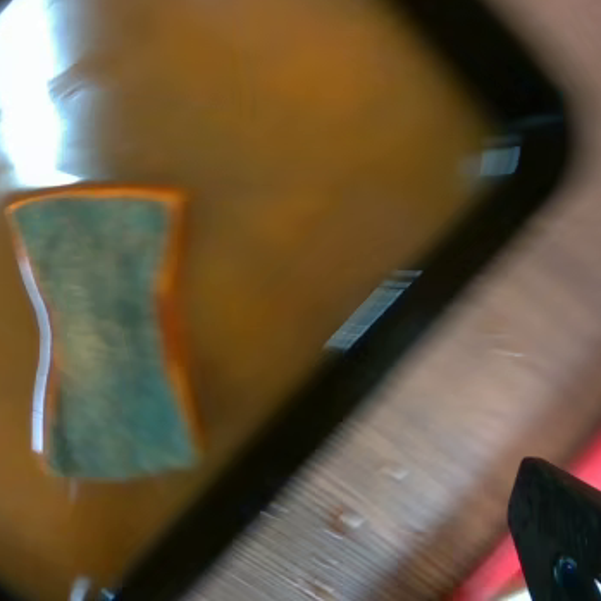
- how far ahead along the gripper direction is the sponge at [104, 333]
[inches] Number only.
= 4.5
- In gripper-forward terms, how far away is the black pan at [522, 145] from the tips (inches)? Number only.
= 6.7
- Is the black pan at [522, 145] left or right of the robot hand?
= right
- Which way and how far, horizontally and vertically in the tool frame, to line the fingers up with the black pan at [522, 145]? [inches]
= right: 4.9 and up: 1.0
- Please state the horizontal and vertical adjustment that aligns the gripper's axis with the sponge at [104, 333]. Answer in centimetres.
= left: 4.9 and down: 3.6
